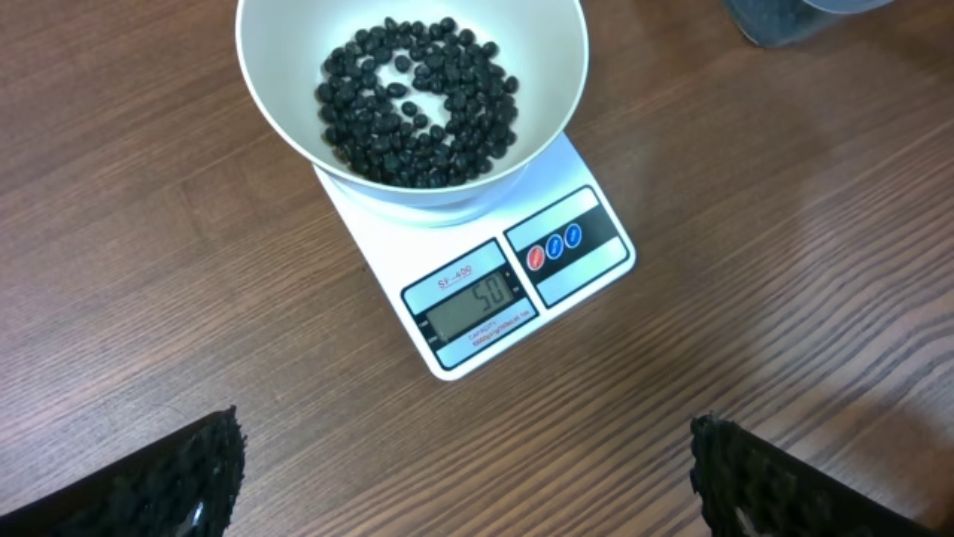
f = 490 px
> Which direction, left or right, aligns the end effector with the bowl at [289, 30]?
Left, no doubt.
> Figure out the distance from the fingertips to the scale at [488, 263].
Around 20 cm, I'd say.
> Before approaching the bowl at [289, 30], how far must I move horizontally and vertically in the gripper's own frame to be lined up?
Move 10 cm to the left and 7 cm up.
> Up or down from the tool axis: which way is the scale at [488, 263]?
It's down.
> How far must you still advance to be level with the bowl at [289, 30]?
21 cm along the approach axis.
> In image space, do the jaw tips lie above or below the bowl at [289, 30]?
The jaw tips appear below the bowl at [289, 30] in the picture.
